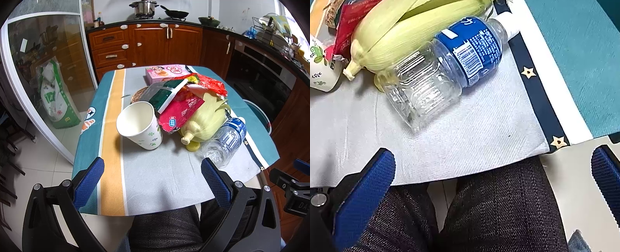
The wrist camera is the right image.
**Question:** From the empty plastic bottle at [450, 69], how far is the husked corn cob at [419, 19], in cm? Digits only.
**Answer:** 7.3

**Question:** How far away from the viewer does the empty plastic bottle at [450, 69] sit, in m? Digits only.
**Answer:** 0.209

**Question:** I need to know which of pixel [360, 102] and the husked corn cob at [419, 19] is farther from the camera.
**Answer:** pixel [360, 102]

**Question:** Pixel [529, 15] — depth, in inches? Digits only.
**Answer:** 11.3

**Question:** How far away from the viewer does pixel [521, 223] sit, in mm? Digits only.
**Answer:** 243

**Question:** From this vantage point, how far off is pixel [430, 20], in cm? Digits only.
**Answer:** 23.4

